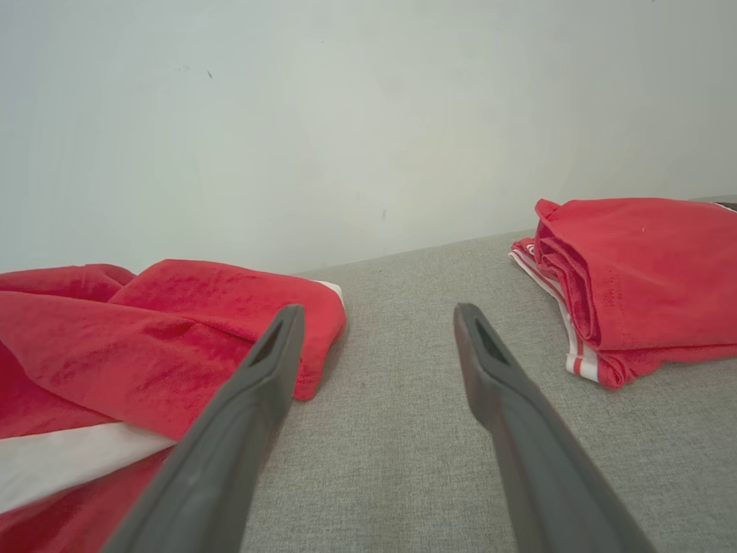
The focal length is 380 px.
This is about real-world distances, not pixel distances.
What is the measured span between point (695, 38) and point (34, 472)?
720 mm

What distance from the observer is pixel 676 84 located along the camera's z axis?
45.3 cm

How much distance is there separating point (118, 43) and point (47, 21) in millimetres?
102

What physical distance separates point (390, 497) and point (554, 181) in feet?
1.635

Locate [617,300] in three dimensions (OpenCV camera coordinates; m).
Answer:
(0.135, 0.013, 0.193)

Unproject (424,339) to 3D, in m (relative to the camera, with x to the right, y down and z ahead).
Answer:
(0.040, 0.045, 0.265)

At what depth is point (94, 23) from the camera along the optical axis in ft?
1.680

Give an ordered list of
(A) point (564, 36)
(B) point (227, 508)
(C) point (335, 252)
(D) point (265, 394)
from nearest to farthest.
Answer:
1. (B) point (227, 508)
2. (D) point (265, 394)
3. (A) point (564, 36)
4. (C) point (335, 252)

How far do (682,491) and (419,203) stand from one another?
1.550 ft

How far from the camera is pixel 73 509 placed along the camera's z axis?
17.7cm

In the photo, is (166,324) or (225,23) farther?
(225,23)

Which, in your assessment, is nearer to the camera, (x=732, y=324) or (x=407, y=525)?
(x=407, y=525)

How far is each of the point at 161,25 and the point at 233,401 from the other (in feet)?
1.964

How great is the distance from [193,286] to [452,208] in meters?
0.402

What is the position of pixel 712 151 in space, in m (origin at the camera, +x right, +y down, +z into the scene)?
(0.469, -0.172, 0.478)

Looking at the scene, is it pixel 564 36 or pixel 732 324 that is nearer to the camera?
pixel 732 324

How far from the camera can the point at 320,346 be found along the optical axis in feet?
0.816

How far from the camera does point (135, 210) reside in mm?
622

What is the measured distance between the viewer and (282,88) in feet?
1.701

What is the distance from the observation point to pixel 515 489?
6.3 cm

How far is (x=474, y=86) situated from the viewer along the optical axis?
48.8 centimetres

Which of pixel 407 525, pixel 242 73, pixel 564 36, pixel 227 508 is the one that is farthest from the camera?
pixel 242 73

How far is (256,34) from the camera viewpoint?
0.494 m
